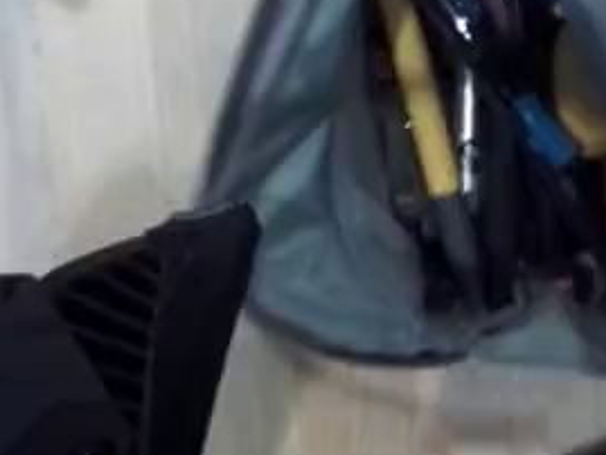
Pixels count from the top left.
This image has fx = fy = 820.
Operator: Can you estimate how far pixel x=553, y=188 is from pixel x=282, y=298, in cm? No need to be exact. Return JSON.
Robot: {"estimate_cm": 8}
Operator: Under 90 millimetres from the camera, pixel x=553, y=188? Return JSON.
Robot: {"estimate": false}
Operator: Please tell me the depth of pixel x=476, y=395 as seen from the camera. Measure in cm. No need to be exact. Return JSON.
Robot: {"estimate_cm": 28}
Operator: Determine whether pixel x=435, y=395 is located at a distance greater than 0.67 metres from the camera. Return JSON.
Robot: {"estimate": false}
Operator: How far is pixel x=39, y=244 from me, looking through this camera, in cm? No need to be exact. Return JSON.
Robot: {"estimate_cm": 34}
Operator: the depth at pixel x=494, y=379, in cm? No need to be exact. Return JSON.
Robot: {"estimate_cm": 28}
